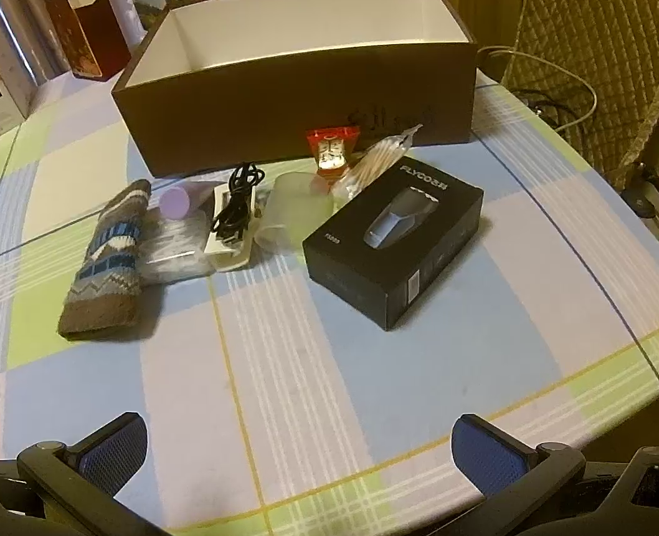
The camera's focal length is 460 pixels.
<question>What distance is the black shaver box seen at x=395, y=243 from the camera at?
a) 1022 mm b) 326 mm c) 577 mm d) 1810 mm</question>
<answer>b) 326 mm</answer>
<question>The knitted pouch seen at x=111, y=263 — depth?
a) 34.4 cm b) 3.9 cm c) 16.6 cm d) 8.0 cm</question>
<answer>a) 34.4 cm</answer>
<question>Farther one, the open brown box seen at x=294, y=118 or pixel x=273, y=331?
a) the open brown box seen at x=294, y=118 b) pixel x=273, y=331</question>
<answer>a) the open brown box seen at x=294, y=118</answer>
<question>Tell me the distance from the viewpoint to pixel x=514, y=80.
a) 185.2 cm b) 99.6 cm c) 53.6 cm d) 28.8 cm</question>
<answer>b) 99.6 cm</answer>
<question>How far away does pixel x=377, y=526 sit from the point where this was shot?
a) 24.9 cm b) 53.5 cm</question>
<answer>a) 24.9 cm</answer>
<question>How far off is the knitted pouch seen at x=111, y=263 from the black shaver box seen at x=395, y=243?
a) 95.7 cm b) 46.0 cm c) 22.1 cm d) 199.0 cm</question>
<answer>c) 22.1 cm</answer>
